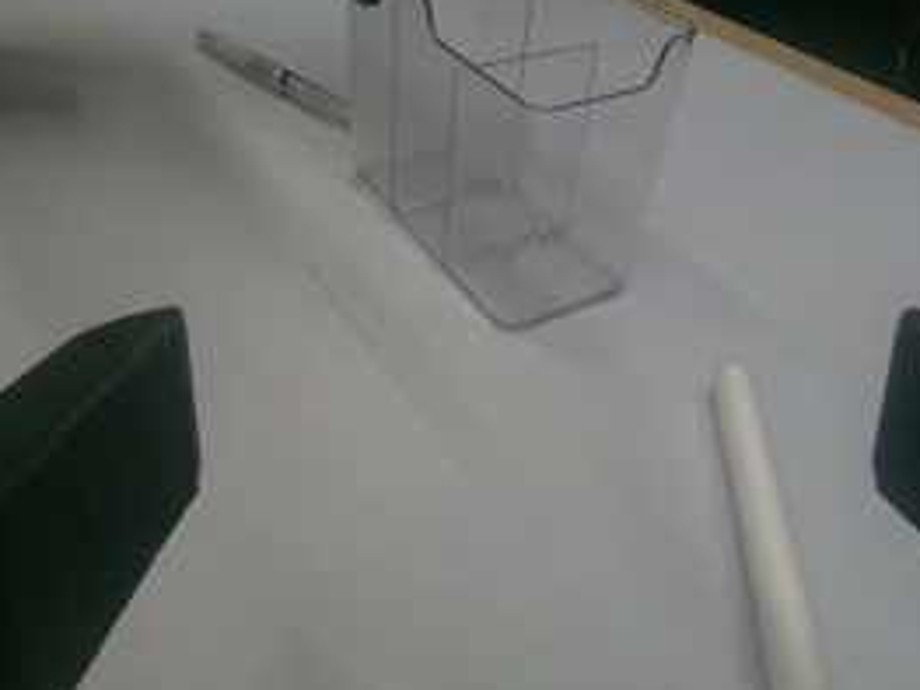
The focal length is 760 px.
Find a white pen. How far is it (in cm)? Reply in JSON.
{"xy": [313, 99], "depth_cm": 39.6}
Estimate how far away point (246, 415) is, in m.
0.228
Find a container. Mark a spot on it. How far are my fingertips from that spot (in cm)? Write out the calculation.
Where the fingertips would meet: pixel (514, 334), depth ≈ 11.2 cm
Container: pixel (519, 68), depth ≈ 27.5 cm
Forward = object depth − fingertip depth = 27.5 − 11.2 = 16.3 cm
Right of the fingertips ≈ 1.5 cm
Down from the fingertips ≈ -8.7 cm
Total distance = √(forward² + right² + down²) = √(16.3² + 1.5² + (-8.7)²) = 18.5 cm
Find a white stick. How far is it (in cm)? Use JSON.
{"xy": [795, 667], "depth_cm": 17.2}
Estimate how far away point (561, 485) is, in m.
0.217
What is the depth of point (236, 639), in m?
0.174
